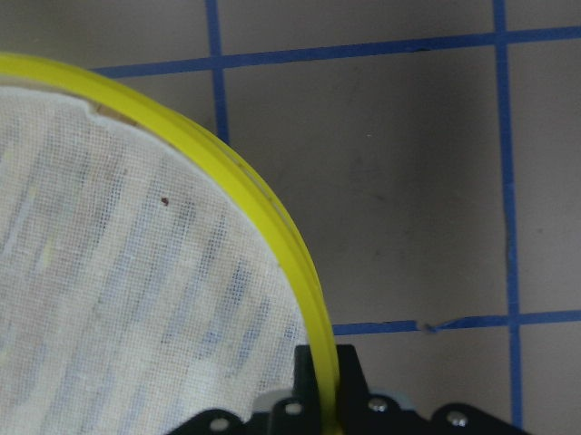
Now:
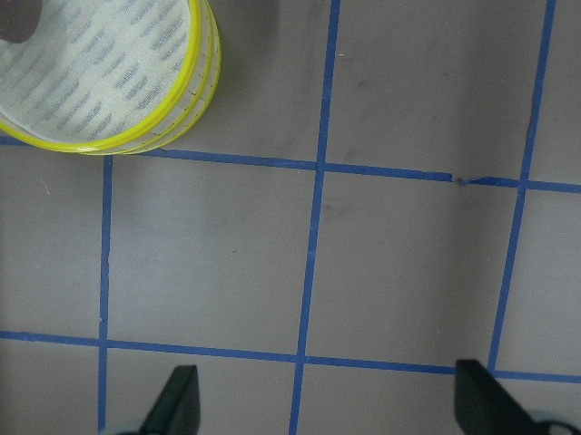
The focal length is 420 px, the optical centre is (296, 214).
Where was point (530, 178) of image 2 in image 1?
[522, 311]
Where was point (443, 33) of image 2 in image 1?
[368, 147]
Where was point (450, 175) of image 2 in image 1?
[414, 322]
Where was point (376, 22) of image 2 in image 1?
[280, 149]
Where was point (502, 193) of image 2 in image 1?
[488, 335]
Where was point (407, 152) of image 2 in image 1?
[351, 302]
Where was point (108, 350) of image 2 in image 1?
out of view
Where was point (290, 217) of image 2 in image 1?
hidden
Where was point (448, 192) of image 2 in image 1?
[416, 344]
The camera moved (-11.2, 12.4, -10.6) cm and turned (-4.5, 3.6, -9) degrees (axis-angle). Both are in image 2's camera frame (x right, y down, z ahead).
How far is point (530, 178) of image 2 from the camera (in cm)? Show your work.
Same point in image 1: (522, 311)
Lens distortion: small
With the camera's turn undone = (522, 311) rotated by (4.5, -3.6, 9) degrees = (471, 305)
Disparity in y = 305 - 178 = 127 px
Pixels from centre = 305 - 214 = 91 px
Depth = (focal length × move down - pixels from centre × move ahead) / disparity = (420 × 12.4 - 91 × (-10.6)) / 127 = (5208 - (-964.6)) / 127 = 6172.6 / 127 = 48.6 cm
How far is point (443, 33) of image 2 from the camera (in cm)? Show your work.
Same point in image 1: (368, 147)
Lens distortion: small
With the camera's turn undone = (368, 147) rotated by (4.5, -3.6, 9) degrees = (354, 124)
Disparity in y = 124 - 33 = 91 px
Pixels from centre = 124 - 214 = -90 px
Depth = (focal length × move down - pixels from centre × move ahead) / disparity = (420 × 12.4 - (-90) × (-10.6)) / 91 = (5208 - 954) / 91 = 4254 / 91 = 46.7 cm
